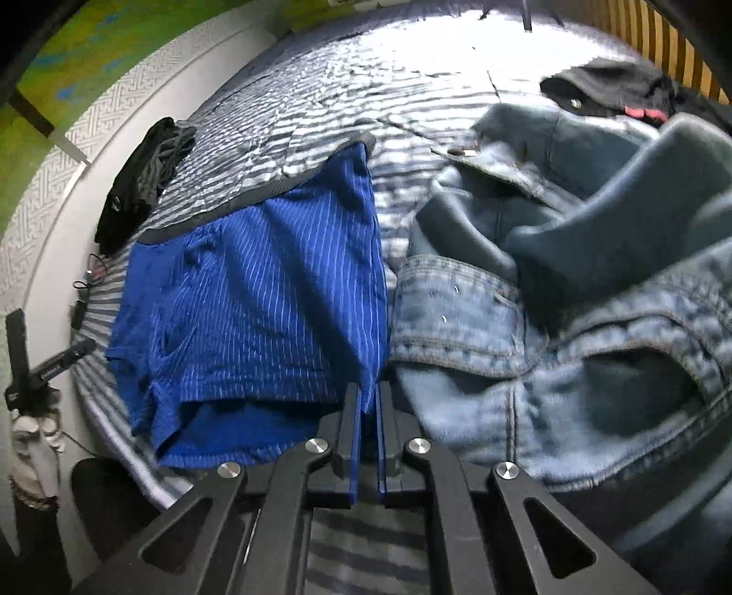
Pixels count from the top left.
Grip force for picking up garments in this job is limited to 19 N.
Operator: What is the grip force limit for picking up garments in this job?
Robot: 19 N
Operator: farther from camera: the crumpled denim jacket at (x=572, y=321) than the spot at (x=526, y=156)? Return a boolean.
Robot: False
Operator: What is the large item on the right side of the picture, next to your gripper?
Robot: It is a crumpled piece of denim clothing.
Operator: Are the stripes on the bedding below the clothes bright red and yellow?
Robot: No, the bedding has dark and light greyish stripes.
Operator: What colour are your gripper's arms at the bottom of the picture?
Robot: Dark grey or black
